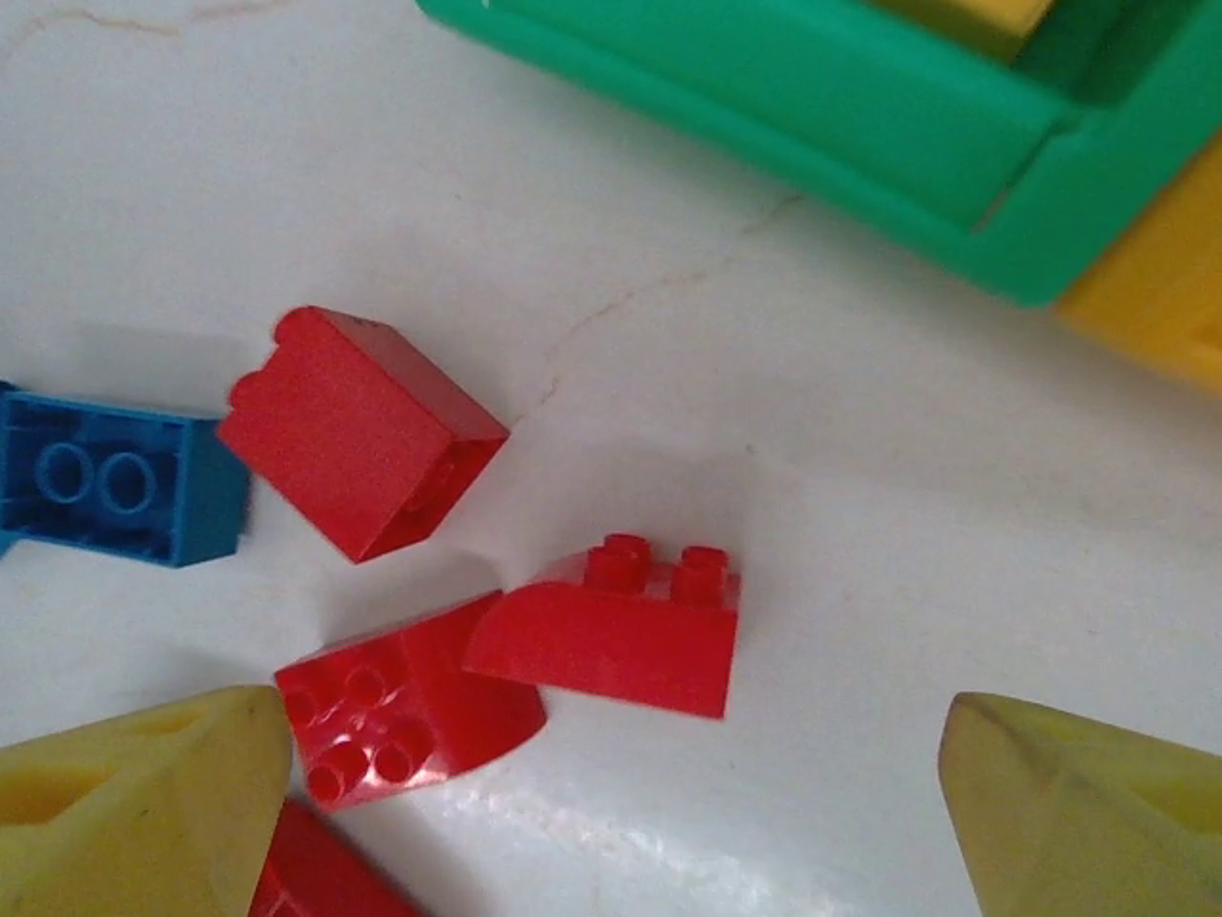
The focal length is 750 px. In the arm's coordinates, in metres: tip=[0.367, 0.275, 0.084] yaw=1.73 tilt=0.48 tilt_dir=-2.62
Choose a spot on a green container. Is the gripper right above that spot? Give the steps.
Green container: at (804, 96)
Where the gripper would land: (654, 651)
Error right in the image: about 0.024 m
Error up in the image: about 0.087 m
Image right, in the arm's axes = (cos(yaw), sin(yaw)) = (cos(1.73), sin(1.73)) = (-0.159, 0.987)
Image up, in the arm's axes = (-sin(yaw), cos(yaw)) = (-0.987, -0.159)
Move = error right * image right + error up * image up = 0.024 * (-0.159, 0.987) + 0.087 * (-0.987, -0.159) = (-0.090, 0.010) m
Goal = tip + move = (0.367, 0.275) + (-0.090, 0.010) = (0.277, 0.285) m
Distance to move = sqrt((-0.090)^2 + 0.010^2) = 0.091 m
Lined up (within 0.02 m)? 0.091 >= 0.02, so no
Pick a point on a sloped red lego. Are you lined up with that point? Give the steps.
Sloped red lego: at (615, 640)
Where the gripper would land: (654, 651)
Error right in the image: about -0.006 m
Error up in the image: about 0.001 m
Image right, in the arm's axes = (cos(yaw), sin(yaw)) = (cos(1.73), sin(1.73)) = (-0.159, 0.987)
Image up, in the arm's axes = (-sin(yaw), cos(yaw)) = (-0.987, -0.159)
Move = error right * image right + error up * image up = -0.006 * (-0.159, 0.987) + 0.001 * (-0.987, -0.159) = (0.000, -0.006) m
Goal = tip + move = (0.367, 0.275) + (0.000, -0.006) = (0.367, 0.269) m
Distance to move = sqrt(0.000^2 + (-0.006)^2) = 0.006 m
Lined up (within 0.02 m)? 0.006 < 0.02, so yes
